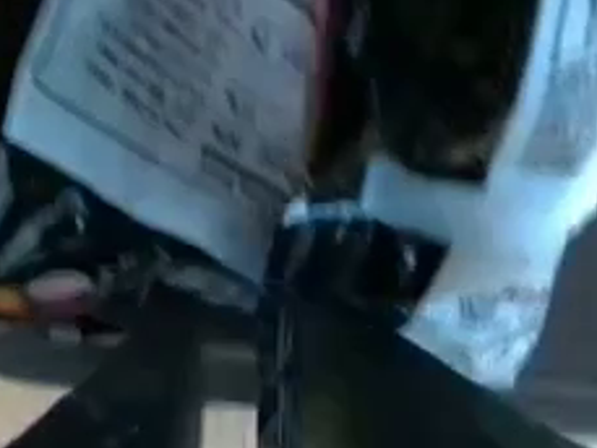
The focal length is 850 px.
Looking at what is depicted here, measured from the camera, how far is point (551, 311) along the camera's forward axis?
226 millimetres

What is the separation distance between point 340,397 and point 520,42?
0.136 feet

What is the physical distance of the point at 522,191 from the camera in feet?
0.330

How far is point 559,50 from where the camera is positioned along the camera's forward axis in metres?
0.093

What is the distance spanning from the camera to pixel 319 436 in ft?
0.314

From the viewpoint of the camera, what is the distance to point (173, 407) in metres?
0.071

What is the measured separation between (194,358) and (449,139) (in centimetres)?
3.9

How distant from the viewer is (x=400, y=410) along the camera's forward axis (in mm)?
74

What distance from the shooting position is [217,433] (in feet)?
0.635

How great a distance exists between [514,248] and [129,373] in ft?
0.164

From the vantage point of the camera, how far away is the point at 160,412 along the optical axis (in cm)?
7.0

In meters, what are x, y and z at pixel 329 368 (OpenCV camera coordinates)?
(0.003, 0.015, 0.091)

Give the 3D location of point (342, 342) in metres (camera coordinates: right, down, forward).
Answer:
(0.004, 0.012, 0.089)

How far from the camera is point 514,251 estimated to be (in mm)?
105

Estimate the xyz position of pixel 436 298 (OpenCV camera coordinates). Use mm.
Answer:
(16, 9, 106)
